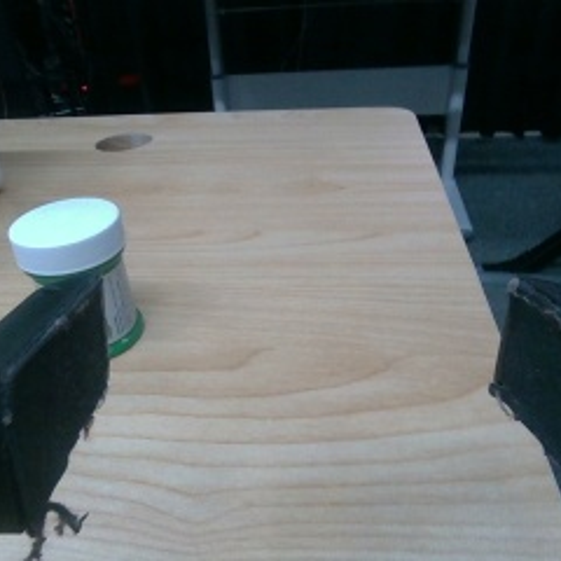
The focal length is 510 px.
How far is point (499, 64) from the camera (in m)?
1.906
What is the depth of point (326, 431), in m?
0.167
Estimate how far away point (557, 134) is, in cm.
204.1
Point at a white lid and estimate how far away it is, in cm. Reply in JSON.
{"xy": [68, 234], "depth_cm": 18.1}
